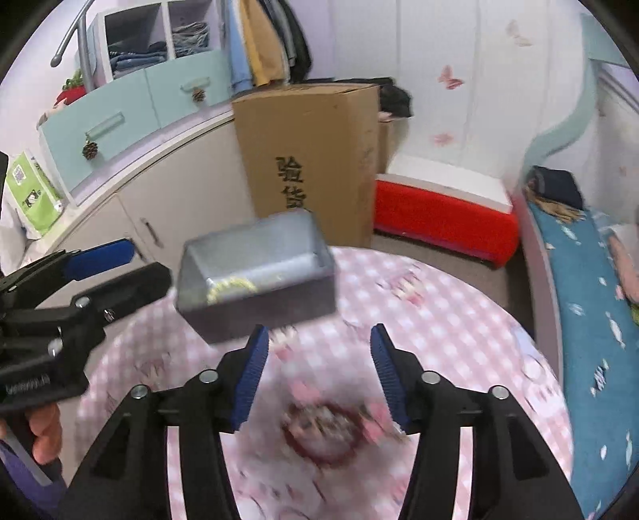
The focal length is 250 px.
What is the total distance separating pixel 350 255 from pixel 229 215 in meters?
0.77

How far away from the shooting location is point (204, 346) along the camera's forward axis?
23.0cm

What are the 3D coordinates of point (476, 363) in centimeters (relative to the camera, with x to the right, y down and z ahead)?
(15.1, 9.2, 19.2)

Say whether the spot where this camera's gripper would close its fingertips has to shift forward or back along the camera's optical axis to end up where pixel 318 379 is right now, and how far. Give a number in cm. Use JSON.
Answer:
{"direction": "forward", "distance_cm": 7.4}

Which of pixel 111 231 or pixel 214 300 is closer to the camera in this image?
pixel 214 300

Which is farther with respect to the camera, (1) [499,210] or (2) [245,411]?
(1) [499,210]

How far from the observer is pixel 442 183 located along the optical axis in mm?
1007

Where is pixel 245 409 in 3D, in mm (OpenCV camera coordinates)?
(-27, 50, 75)

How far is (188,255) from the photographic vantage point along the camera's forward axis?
23.9cm

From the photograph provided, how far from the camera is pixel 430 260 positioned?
1.21 metres

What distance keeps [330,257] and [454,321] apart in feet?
0.48

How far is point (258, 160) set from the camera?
837 millimetres

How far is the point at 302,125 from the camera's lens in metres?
0.66

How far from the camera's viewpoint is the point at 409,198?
106.7 cm

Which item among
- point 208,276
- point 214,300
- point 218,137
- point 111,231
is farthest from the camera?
point 218,137

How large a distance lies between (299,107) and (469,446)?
0.81 metres

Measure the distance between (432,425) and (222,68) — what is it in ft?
3.67

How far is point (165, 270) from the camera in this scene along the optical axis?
10.2 cm

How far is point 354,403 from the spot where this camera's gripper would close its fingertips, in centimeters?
9.9

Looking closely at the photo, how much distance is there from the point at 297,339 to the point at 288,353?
1.7 cm

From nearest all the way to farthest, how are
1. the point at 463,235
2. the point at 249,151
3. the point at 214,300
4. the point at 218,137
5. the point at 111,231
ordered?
the point at 214,300 → the point at 111,231 → the point at 218,137 → the point at 249,151 → the point at 463,235

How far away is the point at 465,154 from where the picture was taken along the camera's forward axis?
108.3 cm

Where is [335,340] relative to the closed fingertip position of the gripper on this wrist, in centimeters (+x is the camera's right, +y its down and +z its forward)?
(1.3, 3.2, 9.9)

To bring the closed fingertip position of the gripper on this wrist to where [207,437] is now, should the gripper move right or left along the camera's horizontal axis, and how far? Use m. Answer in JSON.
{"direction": "left", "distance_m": 0.031}

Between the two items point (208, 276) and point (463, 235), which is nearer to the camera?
point (208, 276)

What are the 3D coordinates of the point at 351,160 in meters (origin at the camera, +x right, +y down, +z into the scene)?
(0.094, -0.326, 0.699)

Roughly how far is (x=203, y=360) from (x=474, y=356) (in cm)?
27.0
